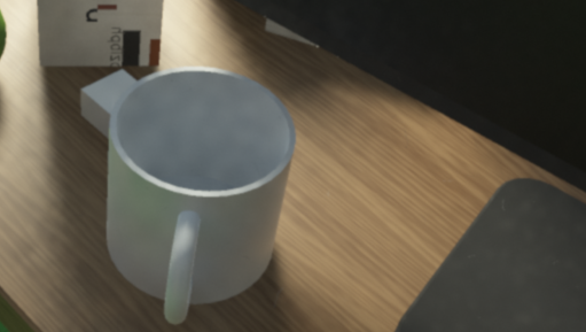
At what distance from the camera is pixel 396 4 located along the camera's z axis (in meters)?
0.46

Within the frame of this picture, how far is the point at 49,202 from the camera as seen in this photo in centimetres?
52.2

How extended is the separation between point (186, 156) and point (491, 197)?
177 mm

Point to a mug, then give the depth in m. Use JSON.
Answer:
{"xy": [196, 153], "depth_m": 0.533}

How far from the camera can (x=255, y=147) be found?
1.687 feet

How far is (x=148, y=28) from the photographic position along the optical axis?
58.6 cm

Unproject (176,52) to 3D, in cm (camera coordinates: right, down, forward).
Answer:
(-7.4, -7.2, 62.2)

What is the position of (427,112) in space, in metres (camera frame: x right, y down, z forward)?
(0.086, -0.034, 0.619)

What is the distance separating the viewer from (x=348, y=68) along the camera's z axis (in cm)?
63.7

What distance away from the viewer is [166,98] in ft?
1.63

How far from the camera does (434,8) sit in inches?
17.50

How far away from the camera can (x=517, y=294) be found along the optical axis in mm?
512
